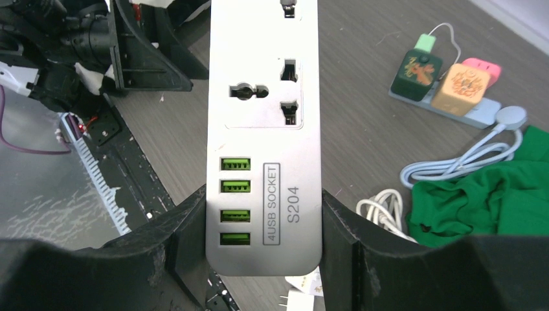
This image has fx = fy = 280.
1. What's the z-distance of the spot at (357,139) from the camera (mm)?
Depth: 519 mm.
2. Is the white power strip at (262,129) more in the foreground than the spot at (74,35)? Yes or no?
Yes.
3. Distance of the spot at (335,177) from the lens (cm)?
I'd estimate 51.1 cm.
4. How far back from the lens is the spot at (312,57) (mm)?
130 mm from the camera.
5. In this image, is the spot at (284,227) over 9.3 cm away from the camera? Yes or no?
Yes.
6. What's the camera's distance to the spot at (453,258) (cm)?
Maybe 3.8 cm.
